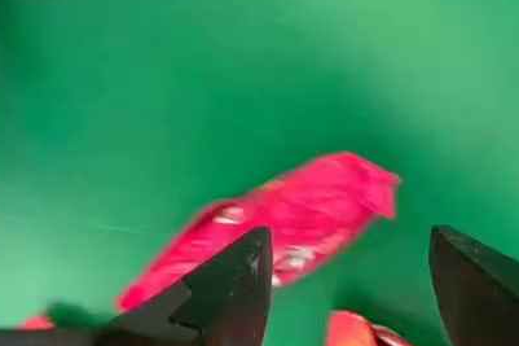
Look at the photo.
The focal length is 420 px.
**Question:** How far are you from the red packet seen at (289,223)? Measure from the fingertips.
**Answer:** 23 millimetres

